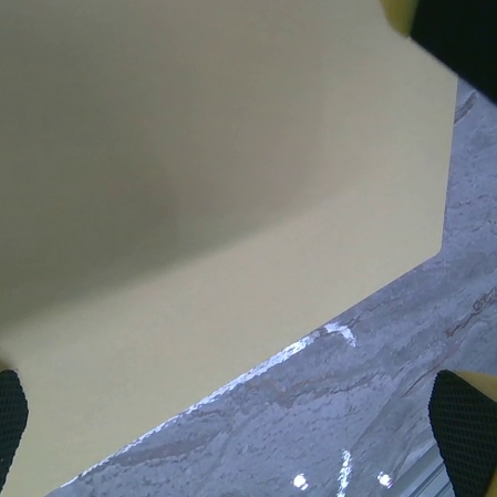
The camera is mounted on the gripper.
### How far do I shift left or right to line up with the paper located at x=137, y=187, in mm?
Left: 20 millimeters.

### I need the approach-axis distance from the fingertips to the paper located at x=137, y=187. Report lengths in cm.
2.3 centimeters.

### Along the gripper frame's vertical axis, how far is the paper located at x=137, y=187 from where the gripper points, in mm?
Up: 39 millimeters.

